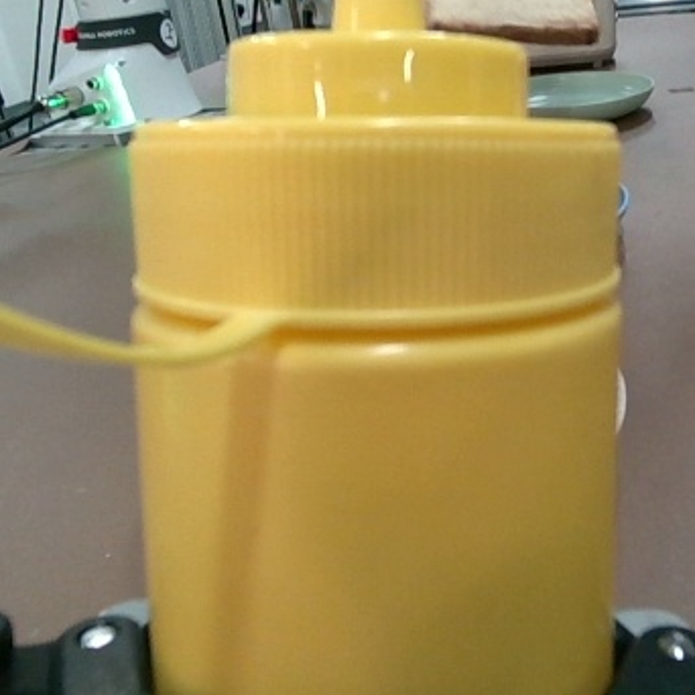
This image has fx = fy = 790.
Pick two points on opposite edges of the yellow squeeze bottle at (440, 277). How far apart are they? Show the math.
Real size ~ 4.9 cm
Edges: (137, 277), (616, 277)
Size in pixels = 616 - 137 = 479 px
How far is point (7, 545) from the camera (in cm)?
31.4
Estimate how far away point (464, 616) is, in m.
0.077
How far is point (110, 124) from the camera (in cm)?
101.3
